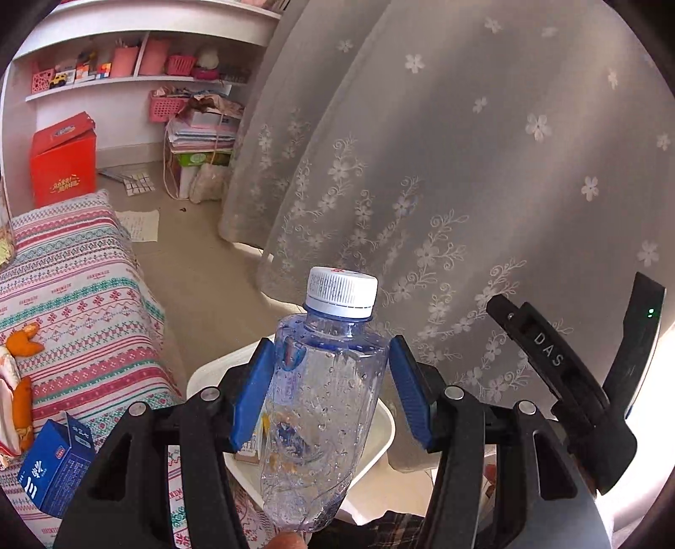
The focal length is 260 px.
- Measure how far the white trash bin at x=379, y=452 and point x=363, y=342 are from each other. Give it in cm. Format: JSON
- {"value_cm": 26.7}
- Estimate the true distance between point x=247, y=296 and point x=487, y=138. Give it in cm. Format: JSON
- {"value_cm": 66.8}
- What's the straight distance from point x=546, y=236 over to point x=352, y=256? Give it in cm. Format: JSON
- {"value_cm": 39.6}
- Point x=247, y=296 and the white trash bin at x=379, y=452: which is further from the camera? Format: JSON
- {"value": "point x=247, y=296"}
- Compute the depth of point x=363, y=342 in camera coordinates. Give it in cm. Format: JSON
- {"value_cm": 10.8}
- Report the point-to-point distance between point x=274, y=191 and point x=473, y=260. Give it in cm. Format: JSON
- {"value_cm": 53.9}
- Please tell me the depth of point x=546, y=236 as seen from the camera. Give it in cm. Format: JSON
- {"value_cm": 27.2}
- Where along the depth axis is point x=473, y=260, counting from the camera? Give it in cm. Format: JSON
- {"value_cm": 32.1}
